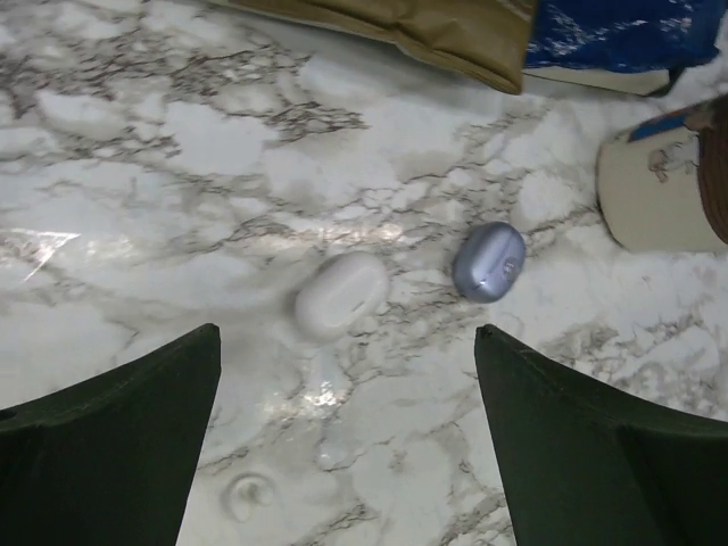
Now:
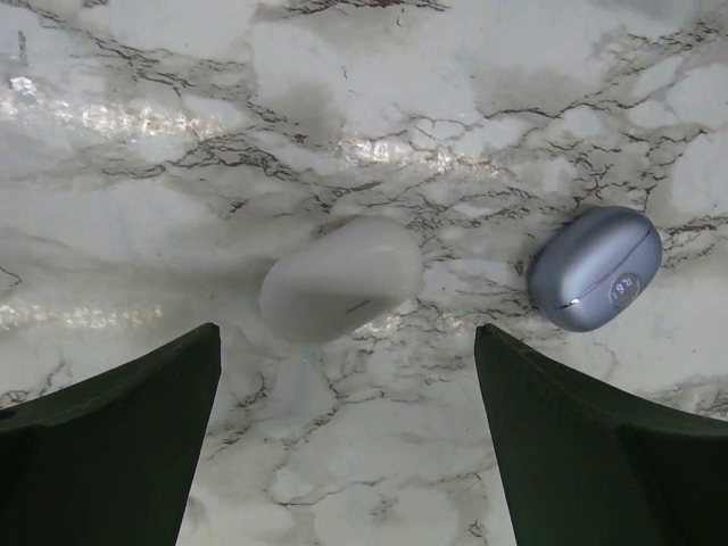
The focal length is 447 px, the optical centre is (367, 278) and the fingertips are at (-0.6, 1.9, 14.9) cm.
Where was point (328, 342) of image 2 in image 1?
[338, 341]
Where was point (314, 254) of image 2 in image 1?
[325, 278]
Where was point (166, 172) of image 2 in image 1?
[223, 246]
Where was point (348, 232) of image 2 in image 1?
[340, 264]
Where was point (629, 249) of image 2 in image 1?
[506, 244]
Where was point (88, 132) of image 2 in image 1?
[174, 229]
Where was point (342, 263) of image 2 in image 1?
[344, 280]
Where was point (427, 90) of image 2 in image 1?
[367, 173]
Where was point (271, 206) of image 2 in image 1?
[289, 257]
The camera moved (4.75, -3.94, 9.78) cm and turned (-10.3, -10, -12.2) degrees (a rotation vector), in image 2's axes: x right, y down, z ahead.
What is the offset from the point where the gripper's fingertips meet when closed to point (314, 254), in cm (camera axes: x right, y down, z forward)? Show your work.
In image 1: (325, 278)
Lens distortion: small
Corrected for the turn = (325, 278) rotated by (10.3, 10, 12.2) degrees = (412, 197)
Parallax in x = 412 − 314 = 98 px
Pixels from centre = 412 − 367 = 45 px
Depth = (focal length × move right − pixels from centre × move ahead) ÷ parallax = (447 × 4.75 − 45 × 9.78) ÷ 98 = (2123.25 − 440.1) ÷ 98 = 1683.15 ÷ 98 = 17.2 cm
Right of the camera = (x − centre x) × depth ÷ focal length = (314 − 367) × 17.2 ÷ 447 = -2.0 cm
Down from the camera = (y − centre y) × depth ÷ focal length = (254 − 278) × 17.2 ÷ 447 = -0.9 cm
Offset = (right, down, depth) − fingertips = (-2.0, -0.9, 17.2) − (-0.6, 1.9, 14.9) = (-1.4, -2.8, 2.3) cm
Between the fingers? no
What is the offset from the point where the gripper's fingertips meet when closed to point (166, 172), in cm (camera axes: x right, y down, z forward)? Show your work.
In image 1: (223, 246)
Lens distortion: small
Corrected for the turn = (223, 246) rotated by (10.3, 10, 12.2) degrees = (320, 145)
Parallax in x = 320 − 166 = 154 px
Pixels from centre = 320 − 367 = -47 px
Depth = (focal length × move right − pixels from centre × move ahead) ÷ parallax = (447 × 4.75 − (-47) × 9.78) ÷ 154 = (2123.25 − (-459.66)) ÷ 154 = 2582.91 ÷ 154 = 16.8 cm
Right of the camera = (x − centre x) × depth ÷ focal length = (166 − 367) × 16.8 ÷ 447 = -7.6 cm
Down from the camera = (y − centre y) × depth ÷ focal length = (172 − 278) × 16.8 ÷ 447 = -4.0 cm
Offset = (right, down, depth) − fingertips = (-7.6, -4.0, 16.8) − (-0.6, 1.9, 14.9) = (-7.0, -5.9, 1.9) cm
Between the fingers? no
